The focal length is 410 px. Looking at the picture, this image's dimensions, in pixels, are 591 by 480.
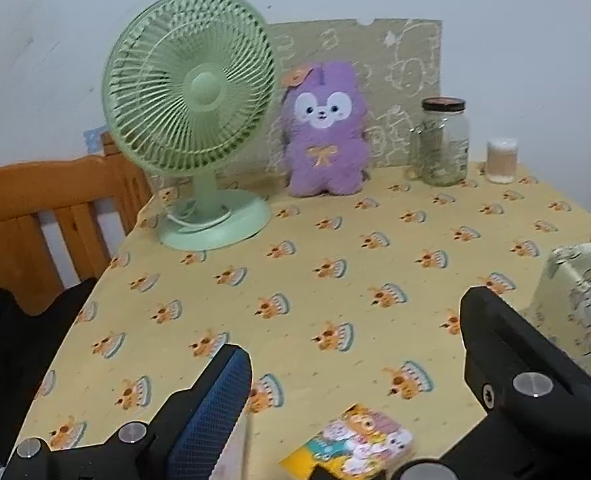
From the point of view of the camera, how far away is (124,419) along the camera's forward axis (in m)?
0.296

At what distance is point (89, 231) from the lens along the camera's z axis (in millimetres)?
765

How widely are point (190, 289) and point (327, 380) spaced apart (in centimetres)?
21.2

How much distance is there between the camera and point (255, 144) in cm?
72.5

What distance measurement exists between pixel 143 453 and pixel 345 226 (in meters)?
0.488

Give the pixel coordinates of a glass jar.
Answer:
(443, 142)

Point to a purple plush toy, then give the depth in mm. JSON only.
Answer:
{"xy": [324, 139], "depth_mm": 612}

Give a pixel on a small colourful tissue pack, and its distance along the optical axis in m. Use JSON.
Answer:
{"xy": [351, 459], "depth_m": 0.221}

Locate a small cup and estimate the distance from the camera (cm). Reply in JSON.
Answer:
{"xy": [502, 160], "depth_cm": 61.0}

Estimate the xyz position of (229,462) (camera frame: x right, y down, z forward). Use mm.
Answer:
(-54, 154, 254)

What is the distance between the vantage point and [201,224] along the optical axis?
54.2 cm

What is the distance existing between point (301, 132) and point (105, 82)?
330 mm

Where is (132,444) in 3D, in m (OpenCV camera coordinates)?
(-0.037, 0.043, 0.075)

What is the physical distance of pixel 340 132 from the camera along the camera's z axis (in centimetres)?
61.2

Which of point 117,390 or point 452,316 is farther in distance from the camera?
point 452,316

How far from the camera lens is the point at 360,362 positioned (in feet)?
1.061

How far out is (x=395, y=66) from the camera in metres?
0.657

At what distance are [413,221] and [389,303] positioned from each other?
18.6cm

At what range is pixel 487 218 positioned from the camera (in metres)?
0.514

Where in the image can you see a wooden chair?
(18,228)

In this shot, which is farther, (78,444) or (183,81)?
(183,81)

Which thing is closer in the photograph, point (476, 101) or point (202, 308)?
point (202, 308)

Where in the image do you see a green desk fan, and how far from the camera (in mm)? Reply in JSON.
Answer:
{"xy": [192, 109], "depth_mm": 415}
